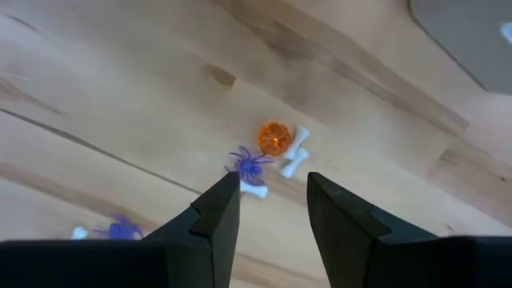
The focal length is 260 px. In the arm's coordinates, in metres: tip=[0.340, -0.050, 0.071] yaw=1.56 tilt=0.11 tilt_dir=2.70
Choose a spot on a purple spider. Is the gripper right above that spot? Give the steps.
Purple spider: pixel (249, 166)
Where the gripper would land: (263, 140)
Offset right in the image ≈ -0.011 m
Offset up in the image ≈ -0.019 m
Image right, in the arm's axes = (cos(yaw), sin(yaw)) = (cos(1.56), sin(1.56)) = (0.011, 1.000)
Image up, in the arm's axes = (-sin(yaw), cos(yaw)) = (-1.000, 0.011)
Move = offset right × image right + offset up × image up = -0.011 × (0.011, 1.000) + (-0.019) × (-1.000, 0.011) = (0.019, -0.011) m
New position = tip + move = (0.340, -0.050) + (0.019, -0.011) = (0.359, -0.061) m
Distance to move = √(0.019² + (-0.011)²) = 0.022 m
Lined up (within 0.02 m)? 0.022 ≥ 0.02, so no
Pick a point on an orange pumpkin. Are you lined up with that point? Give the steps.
Orange pumpkin: pixel (274, 138)
Where the gripper would land: (263, 140)
Offset right in the image ≈ 0.008 m
Offset up in the image ≈ 0.002 m
Image right, in the arm's axes = (cos(yaw), sin(yaw)) = (cos(1.56), sin(1.56)) = (0.011, 1.000)
Image up, in the arm's axes = (-sin(yaw), cos(yaw)) = (-1.000, 0.011)
Move = offset right × image right + offset up × image up = 0.008 × (0.011, 1.000) + 0.002 × (-1.000, 0.011) = (-0.002, 0.008) m
New position = tip + move = (0.340, -0.050) + (-0.002, 0.008) = (0.338, -0.042) m
Distance to move = √((-0.002)² + 0.008²) = 0.008 m
Lined up (within 0.02 m)? 0.008 < 0.02, so yes
